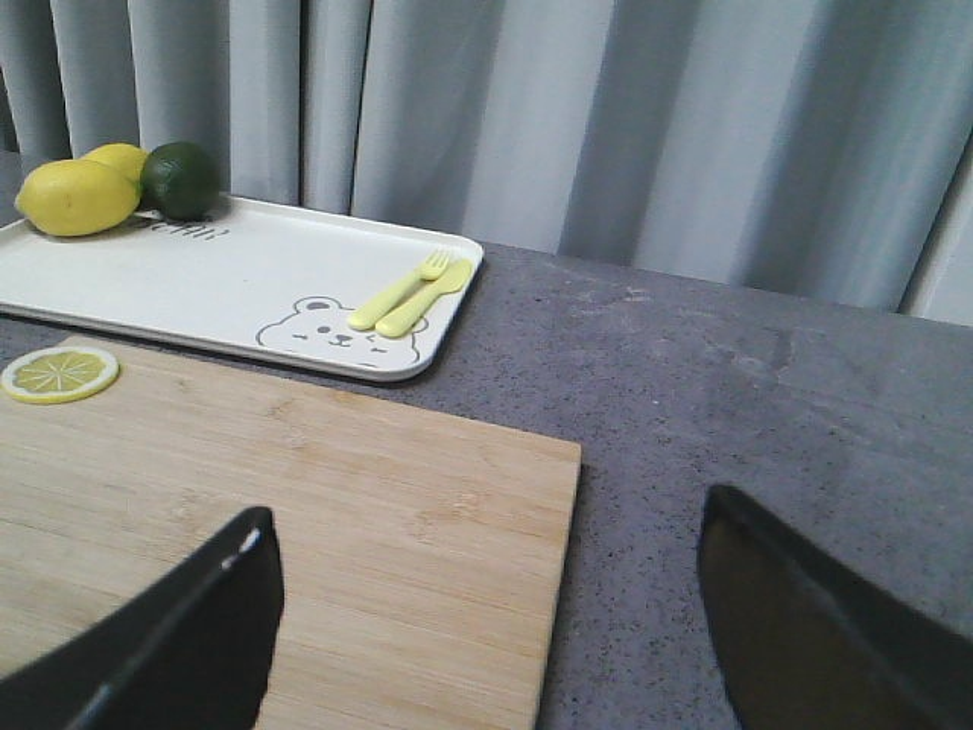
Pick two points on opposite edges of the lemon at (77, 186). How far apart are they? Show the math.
Actual size ~ 6.2 cm
Endpoints: (77, 160), (77, 234)
Apparent size = 234 - 160 = 74 px
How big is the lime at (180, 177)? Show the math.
Actual size ~ 6.9 cm
Endpoints: (180, 142), (180, 219)
Apparent size = 219 - 142 = 77 px
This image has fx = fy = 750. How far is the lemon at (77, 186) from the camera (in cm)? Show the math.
Distance = focal length * actual size / apparent size = 750 * 6.2 / 74 = 62.8 cm
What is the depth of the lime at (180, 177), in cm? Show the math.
Distance = focal length * actual size / apparent size = 750 * 6.9 / 77 = 67.2 cm
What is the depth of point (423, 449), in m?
0.409
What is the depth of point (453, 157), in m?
0.784
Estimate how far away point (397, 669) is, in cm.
28.7
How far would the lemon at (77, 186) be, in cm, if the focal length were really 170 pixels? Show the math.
Distance = focal length * actual size / apparent size = 170 * 6.2 / 74 = 14.2 cm
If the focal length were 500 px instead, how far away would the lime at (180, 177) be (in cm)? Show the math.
Distance = focal length * actual size / apparent size = 500 * 6.9 / 77 = 44.8 cm
